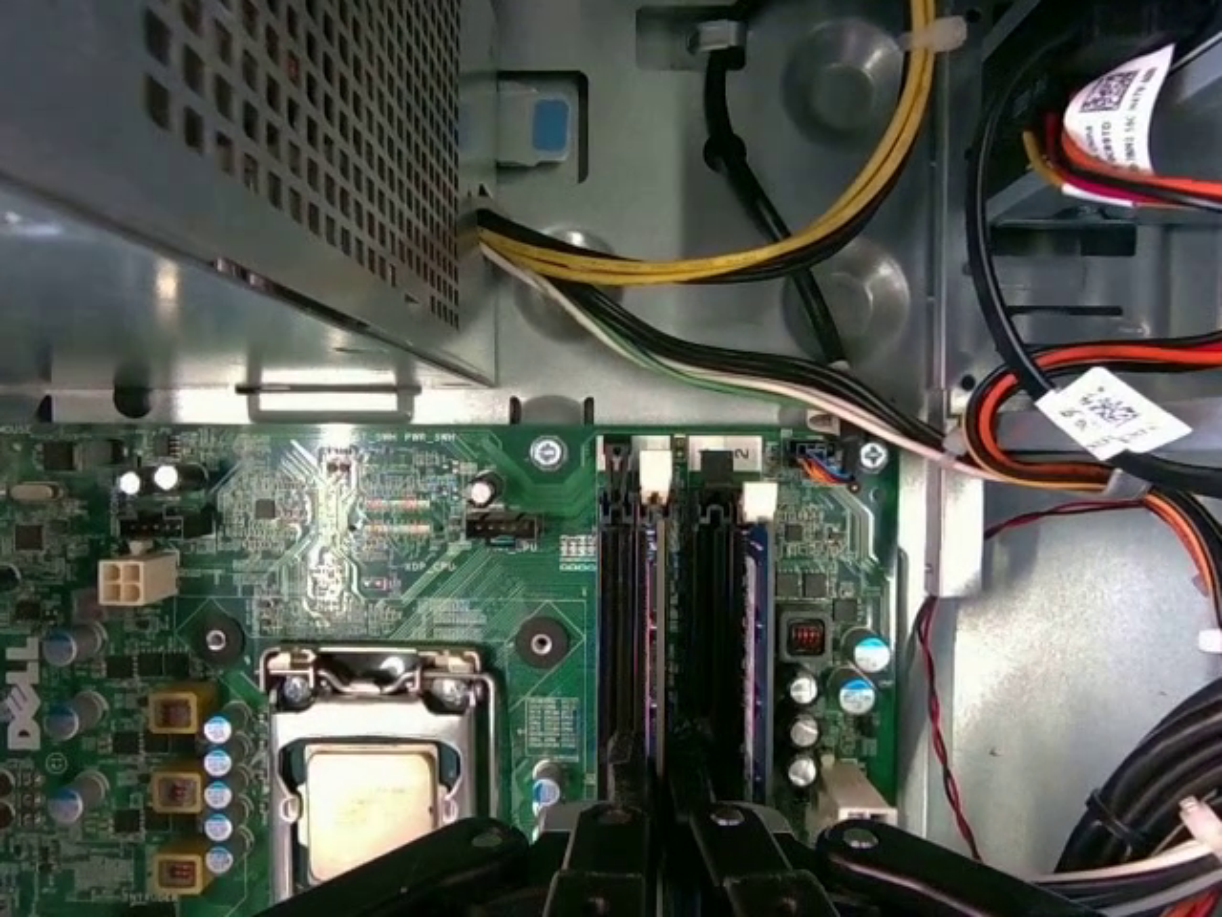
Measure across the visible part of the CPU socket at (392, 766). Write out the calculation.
True span ≈ 5.0 cm
Edges: (271, 774), (496, 761)
Apparent span = √((496 - 271)² + (774 - 761)²) = 225 px
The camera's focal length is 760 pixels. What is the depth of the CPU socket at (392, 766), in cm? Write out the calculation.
Distance from the camera = focal length · true span / apparent span = 760 · 5.0 / 225 = 16.9 cm
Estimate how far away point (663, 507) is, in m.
0.155
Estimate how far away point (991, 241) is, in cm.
17.1
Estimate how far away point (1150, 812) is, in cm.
12.2
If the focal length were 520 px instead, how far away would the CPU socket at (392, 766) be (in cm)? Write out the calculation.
Distance from the camera = focal length · true span / apparent span = 520 · 5.0 / 225 = 11.6 cm
